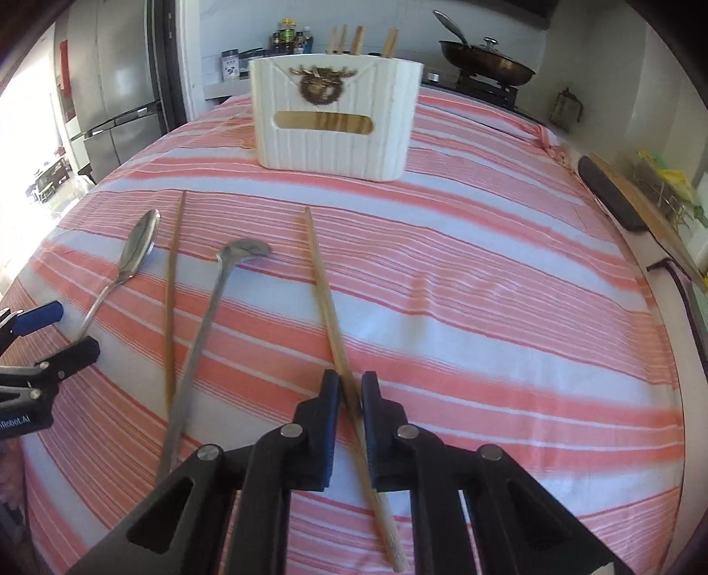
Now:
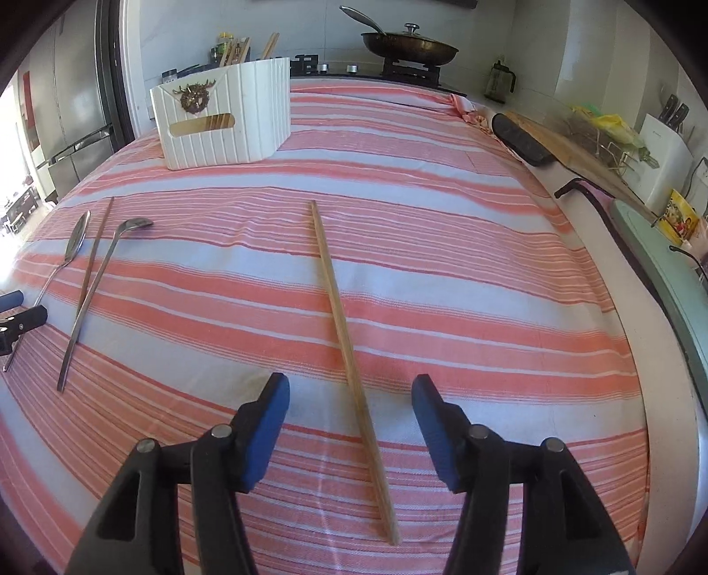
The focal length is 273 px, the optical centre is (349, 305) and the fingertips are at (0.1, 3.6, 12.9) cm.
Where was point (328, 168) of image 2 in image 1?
[474, 212]
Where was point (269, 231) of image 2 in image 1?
[452, 298]
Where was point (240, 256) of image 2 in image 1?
[435, 334]
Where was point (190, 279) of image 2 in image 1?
[377, 362]
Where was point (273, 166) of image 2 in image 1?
[411, 195]
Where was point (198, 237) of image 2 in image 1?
[362, 291]
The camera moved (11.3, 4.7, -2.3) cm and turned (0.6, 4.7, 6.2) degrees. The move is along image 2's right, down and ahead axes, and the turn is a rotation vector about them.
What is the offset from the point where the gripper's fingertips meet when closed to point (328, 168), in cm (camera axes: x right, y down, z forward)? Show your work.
Same point in image 1: (474, 212)
Lens distortion: too large to triangulate
Estimated depth ≈ 26.1 cm
Right of the camera ≈ -2.1 cm
Down from the camera ≈ -14.4 cm
From the fingertips = (right, down, depth) − fingertips = (-2.1, -14.4, 26.1) − (0.1, 3.6, 12.9) = (-2.2, -18.0, 13.2) cm
If I closed now, would that point be between the fingertips? no
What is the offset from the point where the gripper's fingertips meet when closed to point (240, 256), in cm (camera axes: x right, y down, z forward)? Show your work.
Same point in image 1: (435, 334)
Lens distortion: small
With the camera's turn undone = (435, 334) rotated by (-0.6, -4.7, -6.2) degrees = (414, 328)
Parallax in x = 414 − 240 = 174 px
Pixels from centre = 414 − 349 = 65 px
Depth = (focal length × move right − pixels from centre × move ahead) ÷ parallax = (273 × 11.3 − 65 × (-2.3)) ÷ 174 = (3084.9 − (-149.5)) ÷ 174 = 3234.4 ÷ 174 = 18.6 cm
Right of the camera ≈ -7.9 cm
Down from the camera ≈ -3.6 cm
From the fingertips = (right, down, depth) − fingertips = (-7.9, -3.6, 18.6) − (0.1, 3.6, 12.9) = (-8.0, -7.2, 5.7) cm
If I closed now, would that point be between the fingertips? no
